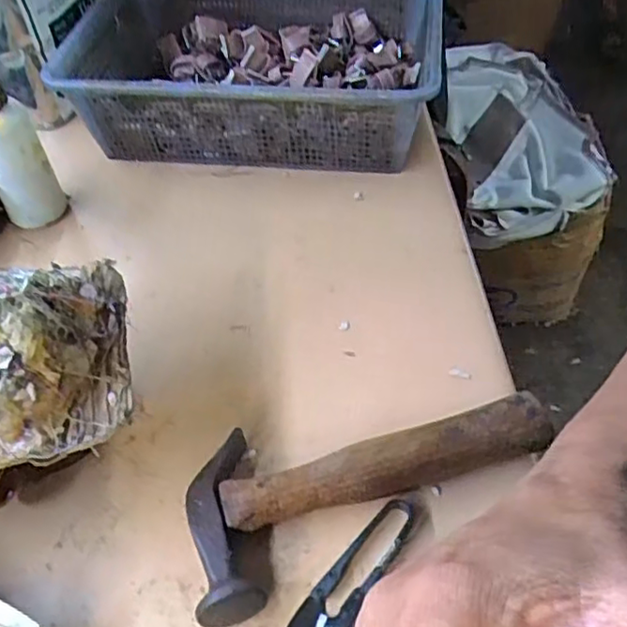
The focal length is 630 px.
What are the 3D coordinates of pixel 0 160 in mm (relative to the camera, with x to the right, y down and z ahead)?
(-226, -111, 449)

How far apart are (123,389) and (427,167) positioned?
1.028 ft

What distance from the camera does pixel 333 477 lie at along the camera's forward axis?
339 mm

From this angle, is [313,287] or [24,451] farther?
[313,287]

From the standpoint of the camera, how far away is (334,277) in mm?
453

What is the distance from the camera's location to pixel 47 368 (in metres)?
0.297

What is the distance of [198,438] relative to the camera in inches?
15.03

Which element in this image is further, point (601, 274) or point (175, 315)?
point (601, 274)

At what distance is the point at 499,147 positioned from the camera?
1115mm

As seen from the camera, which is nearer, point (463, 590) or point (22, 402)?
point (463, 590)

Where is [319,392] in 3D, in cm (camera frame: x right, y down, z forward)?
(0.4, 5.0, 39.9)

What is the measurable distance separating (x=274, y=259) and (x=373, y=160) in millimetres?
120

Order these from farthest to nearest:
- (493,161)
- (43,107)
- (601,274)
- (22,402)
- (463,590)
(601,274)
(493,161)
(43,107)
(22,402)
(463,590)

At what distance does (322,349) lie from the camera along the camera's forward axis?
417mm

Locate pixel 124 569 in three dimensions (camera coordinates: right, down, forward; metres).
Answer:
(-0.100, 0.134, 0.336)

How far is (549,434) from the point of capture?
344 millimetres

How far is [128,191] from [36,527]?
28.4 cm

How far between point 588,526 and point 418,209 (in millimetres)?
368

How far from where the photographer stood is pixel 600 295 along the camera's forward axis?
1.334 m

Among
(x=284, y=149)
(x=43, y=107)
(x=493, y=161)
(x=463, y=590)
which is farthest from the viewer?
(x=493, y=161)

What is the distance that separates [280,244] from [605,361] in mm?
1042

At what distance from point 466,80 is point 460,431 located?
98.0 centimetres

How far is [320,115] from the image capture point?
47.7 cm
